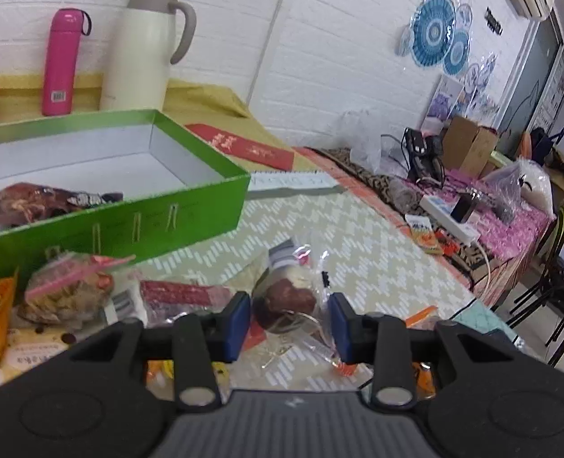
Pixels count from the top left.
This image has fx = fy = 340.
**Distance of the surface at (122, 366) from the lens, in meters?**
approximately 0.068 meters

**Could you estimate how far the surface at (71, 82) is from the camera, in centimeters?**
approximately 48.2 centimeters

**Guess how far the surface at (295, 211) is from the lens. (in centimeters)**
approximately 45.1 centimeters

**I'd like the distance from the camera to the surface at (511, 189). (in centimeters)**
approximately 106.2 centimeters

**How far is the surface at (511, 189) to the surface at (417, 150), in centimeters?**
approximately 43.4 centimeters

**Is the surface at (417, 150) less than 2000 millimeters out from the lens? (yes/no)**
yes

